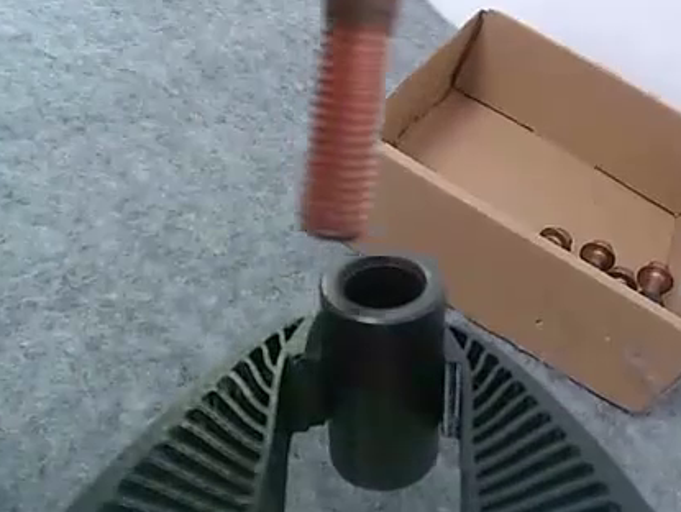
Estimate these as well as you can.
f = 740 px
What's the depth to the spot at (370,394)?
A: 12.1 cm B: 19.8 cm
A
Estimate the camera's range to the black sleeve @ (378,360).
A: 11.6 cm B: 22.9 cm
A
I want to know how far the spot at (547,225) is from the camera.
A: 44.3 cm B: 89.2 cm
A
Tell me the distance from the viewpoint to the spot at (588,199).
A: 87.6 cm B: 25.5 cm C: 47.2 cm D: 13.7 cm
C
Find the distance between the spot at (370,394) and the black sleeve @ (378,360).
0.7 cm
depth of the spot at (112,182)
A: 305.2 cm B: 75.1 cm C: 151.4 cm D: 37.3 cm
D
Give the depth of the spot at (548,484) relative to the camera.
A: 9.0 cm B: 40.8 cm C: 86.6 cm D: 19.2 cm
A
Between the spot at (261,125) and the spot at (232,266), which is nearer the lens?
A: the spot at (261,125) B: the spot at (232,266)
B
